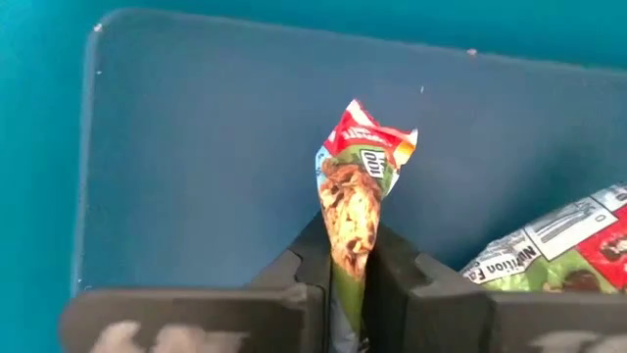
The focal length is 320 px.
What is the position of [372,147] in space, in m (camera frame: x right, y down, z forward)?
(0.017, -0.008, 0.092)

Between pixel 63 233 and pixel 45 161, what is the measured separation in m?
0.028

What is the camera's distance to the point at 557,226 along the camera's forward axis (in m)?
0.106

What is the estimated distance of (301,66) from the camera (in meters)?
0.115

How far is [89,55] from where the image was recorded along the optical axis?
11.6 centimetres

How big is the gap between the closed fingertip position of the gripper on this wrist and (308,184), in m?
0.021

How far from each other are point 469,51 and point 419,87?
2.1cm

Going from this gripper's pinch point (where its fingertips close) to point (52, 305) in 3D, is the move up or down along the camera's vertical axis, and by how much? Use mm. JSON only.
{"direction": "down", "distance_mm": 31}

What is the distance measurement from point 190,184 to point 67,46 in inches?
2.47

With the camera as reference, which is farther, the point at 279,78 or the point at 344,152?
the point at 279,78

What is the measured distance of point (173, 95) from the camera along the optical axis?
0.119 meters

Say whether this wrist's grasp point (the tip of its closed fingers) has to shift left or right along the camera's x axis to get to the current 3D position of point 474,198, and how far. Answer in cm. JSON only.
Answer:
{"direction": "right", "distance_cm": 4.8}

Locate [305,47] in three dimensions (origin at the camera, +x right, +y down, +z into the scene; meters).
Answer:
(-0.003, -0.046, 0.114)

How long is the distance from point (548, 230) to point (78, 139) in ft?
0.565

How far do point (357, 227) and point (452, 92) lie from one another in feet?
0.226

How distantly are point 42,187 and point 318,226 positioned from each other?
0.319ft

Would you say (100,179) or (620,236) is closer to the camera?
(620,236)

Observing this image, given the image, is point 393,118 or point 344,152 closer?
point 344,152

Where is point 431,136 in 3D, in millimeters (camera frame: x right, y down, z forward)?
(43, -13, 113)

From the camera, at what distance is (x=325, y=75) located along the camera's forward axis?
11.4 centimetres

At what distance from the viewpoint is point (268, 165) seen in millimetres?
118

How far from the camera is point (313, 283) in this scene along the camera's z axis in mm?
60

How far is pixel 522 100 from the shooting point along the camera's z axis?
11.0 cm

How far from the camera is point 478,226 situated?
0.375ft

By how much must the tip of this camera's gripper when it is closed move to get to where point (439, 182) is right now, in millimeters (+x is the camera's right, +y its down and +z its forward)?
(35, -15, 5)
